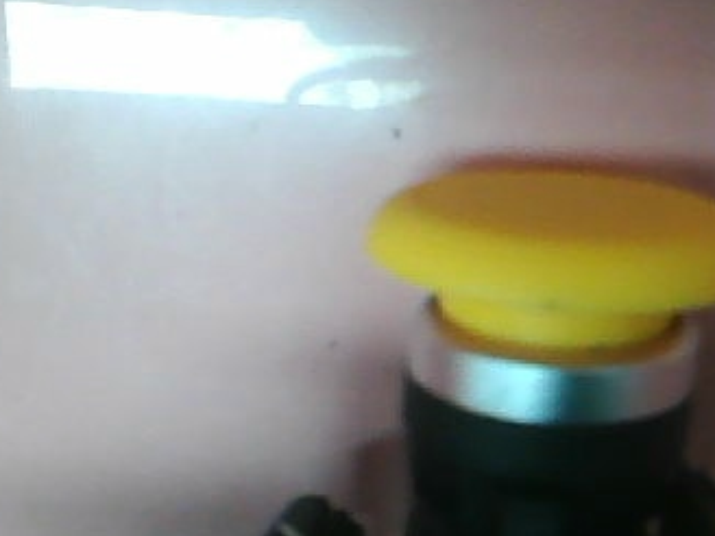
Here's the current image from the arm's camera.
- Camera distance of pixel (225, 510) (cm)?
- Roughly 14.0 centimeters.
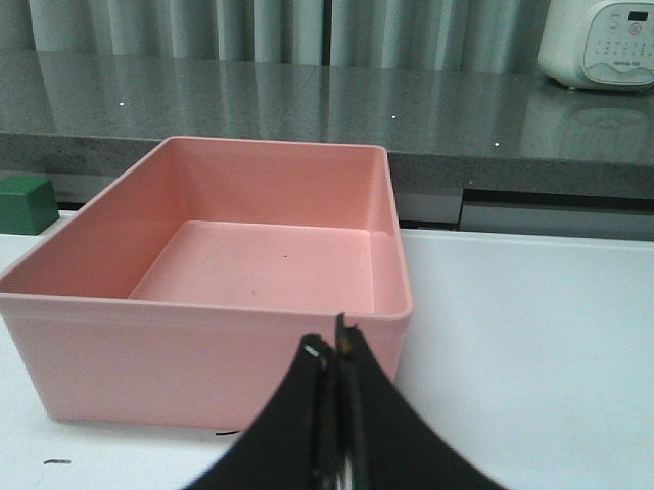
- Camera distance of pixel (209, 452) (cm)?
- Roughly 31.8 centimeters.
